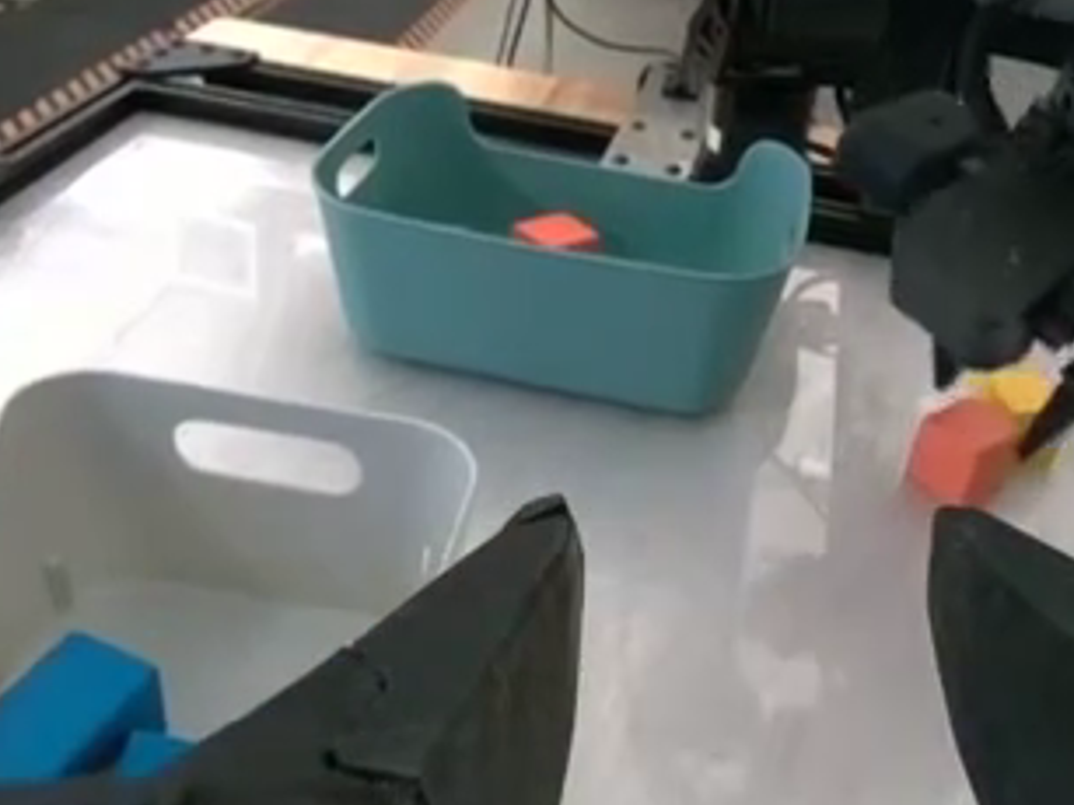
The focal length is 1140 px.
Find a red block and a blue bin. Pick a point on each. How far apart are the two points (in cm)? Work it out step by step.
Red block: pixel (963, 467), depth ≈ 46.8 cm
Blue bin: pixel (627, 323), depth ≈ 46.5 cm
Offset in the image plane ≈ 15.1 cm
Depth offset = 46.8 - 46.5 = 0.3 cm
Straight-line distance = √(offset in the image plane² + depth offset²) = √(15.1² + 0.3²) = 15.1 cm
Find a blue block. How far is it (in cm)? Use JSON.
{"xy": [54, 729], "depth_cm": 29.5}
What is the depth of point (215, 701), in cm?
34.9
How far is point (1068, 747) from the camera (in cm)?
7.9
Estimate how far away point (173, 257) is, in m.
0.567
